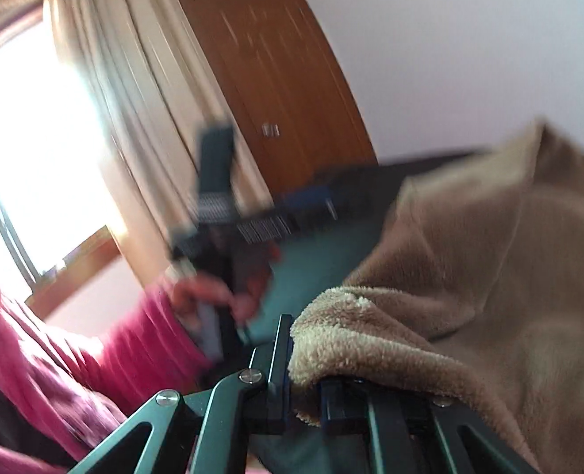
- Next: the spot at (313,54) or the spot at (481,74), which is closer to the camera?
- In this photo, of the spot at (313,54) and the spot at (481,74), the one closer to the camera is the spot at (481,74).
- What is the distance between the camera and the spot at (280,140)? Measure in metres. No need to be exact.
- Looking through the camera, the spot at (280,140) is about 1.6 metres away.
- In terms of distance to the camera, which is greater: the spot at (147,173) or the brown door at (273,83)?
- Comparing how far the spot at (147,173) and the brown door at (273,83) are from the camera, the farther is the brown door at (273,83).
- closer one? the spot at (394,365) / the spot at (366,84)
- Looking at the spot at (394,365) and the spot at (366,84), what sits nearer the lens is the spot at (394,365).
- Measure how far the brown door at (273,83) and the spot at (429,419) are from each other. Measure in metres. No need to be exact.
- The Euclidean distance from the brown door at (273,83) to the spot at (429,419) measures 1.8 metres.
